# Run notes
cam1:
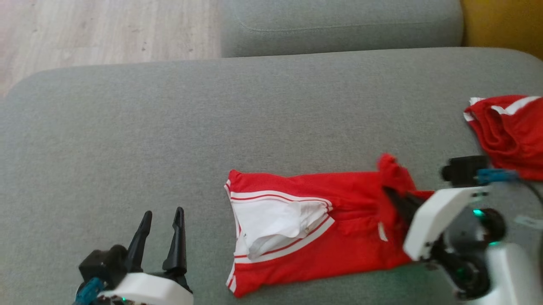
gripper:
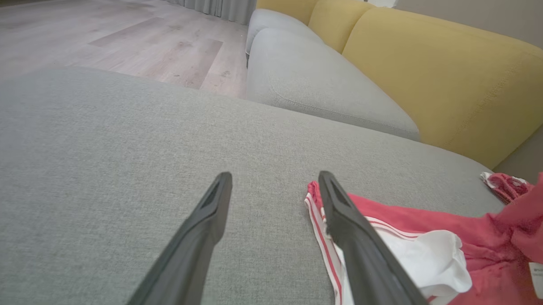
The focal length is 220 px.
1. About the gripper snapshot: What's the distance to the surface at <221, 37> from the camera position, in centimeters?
229.6 centimetres
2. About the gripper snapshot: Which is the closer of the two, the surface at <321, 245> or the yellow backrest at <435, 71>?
The surface at <321, 245>
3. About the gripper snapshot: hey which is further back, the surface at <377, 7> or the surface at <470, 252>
The surface at <377, 7>
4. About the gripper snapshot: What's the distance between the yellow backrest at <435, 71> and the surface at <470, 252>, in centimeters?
77.5 centimetres
